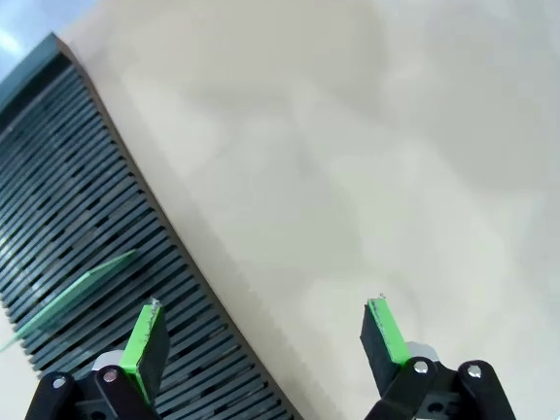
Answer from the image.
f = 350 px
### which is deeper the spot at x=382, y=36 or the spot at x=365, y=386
the spot at x=382, y=36

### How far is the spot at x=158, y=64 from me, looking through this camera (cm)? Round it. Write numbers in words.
twenty-eight centimetres

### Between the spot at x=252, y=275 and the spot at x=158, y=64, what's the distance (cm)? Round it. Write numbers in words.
twenty centimetres

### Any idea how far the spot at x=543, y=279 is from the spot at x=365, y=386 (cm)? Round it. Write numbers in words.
seventeen centimetres

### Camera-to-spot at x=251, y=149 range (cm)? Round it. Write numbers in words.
twenty-six centimetres

